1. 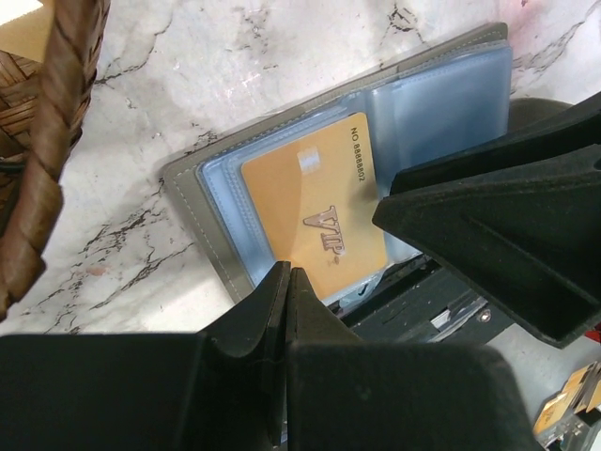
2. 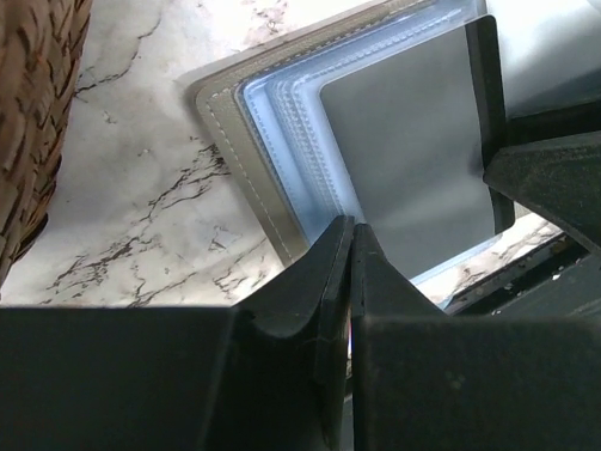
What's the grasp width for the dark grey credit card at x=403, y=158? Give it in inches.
2.1 inches.
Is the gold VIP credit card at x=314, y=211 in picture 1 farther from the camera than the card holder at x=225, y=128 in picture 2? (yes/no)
Yes.
